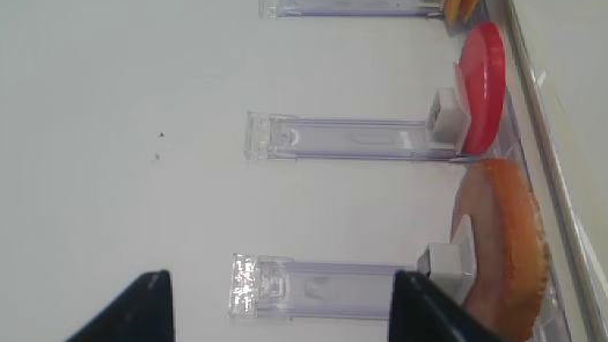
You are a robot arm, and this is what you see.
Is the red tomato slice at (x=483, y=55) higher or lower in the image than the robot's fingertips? higher
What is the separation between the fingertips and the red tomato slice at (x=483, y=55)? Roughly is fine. 0.26 metres
